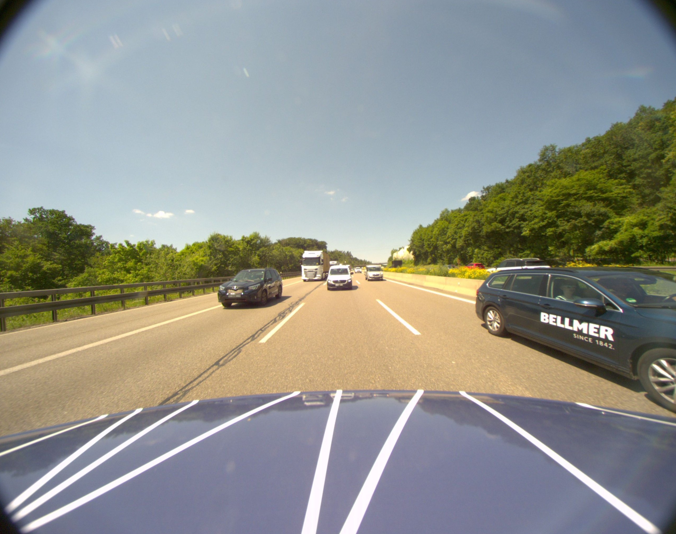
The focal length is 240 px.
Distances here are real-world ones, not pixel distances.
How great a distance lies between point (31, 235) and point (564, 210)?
8957 cm

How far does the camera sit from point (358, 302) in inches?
458

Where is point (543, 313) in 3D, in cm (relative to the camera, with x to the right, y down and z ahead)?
(337, 77, 389)

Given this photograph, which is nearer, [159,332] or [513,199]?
[159,332]

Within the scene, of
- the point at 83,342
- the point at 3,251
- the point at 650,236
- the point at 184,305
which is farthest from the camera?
the point at 3,251

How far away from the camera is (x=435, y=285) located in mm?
15709

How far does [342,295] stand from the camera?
14.3 metres

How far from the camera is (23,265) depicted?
3805cm

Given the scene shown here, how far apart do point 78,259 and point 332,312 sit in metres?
71.0

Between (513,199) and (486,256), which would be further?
(486,256)

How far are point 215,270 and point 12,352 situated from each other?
24354 mm

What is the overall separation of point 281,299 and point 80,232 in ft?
208

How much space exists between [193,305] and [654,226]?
38.6 m

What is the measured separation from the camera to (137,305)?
42.6 feet

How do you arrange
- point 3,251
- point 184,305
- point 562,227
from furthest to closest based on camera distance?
point 3,251, point 562,227, point 184,305

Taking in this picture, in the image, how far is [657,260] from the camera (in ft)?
77.3

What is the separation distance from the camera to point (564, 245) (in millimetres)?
33076

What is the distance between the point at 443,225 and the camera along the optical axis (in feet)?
210

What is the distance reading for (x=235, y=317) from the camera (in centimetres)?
882

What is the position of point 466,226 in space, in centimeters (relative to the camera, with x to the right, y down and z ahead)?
(2964, -925, 5527)

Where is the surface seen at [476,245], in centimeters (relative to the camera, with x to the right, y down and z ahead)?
(2944, -447, 5076)

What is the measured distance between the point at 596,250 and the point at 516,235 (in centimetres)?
1537

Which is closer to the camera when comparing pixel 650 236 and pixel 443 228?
pixel 650 236
